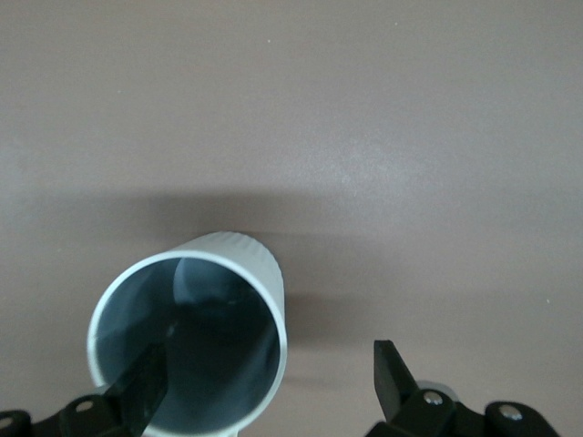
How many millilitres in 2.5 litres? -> 2500 ml
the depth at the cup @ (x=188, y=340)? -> About 21.1cm
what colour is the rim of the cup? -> White
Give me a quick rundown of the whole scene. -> A white cup with a dark, shadowed inside sits on a plain greyish-beige surface, its open end facing the camera. Two black gripper fingers come in from the bottom corners, and the left one overlaps the cup. The rest of the surface is clear.
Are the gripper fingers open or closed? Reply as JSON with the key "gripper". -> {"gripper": "open"}
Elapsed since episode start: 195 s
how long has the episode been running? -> 195 s
